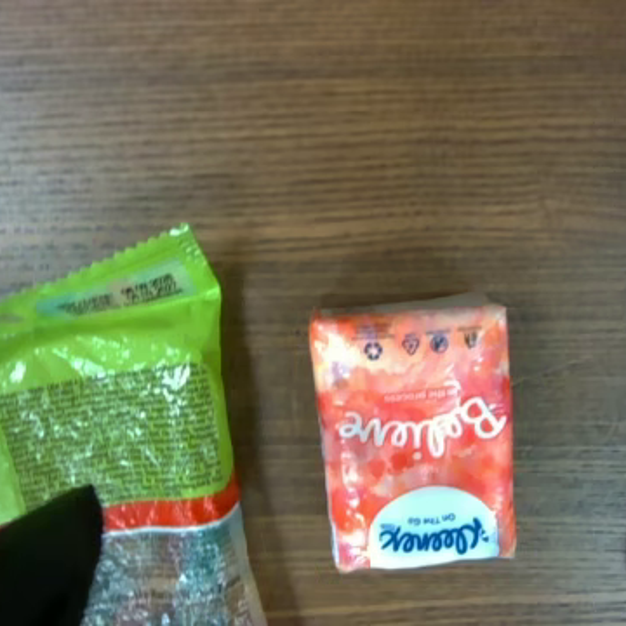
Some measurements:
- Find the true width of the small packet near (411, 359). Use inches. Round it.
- roughly 2 inches
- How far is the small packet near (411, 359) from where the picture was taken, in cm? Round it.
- roughly 15 centimeters
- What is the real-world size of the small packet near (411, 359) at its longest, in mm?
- roughly 72 millimeters
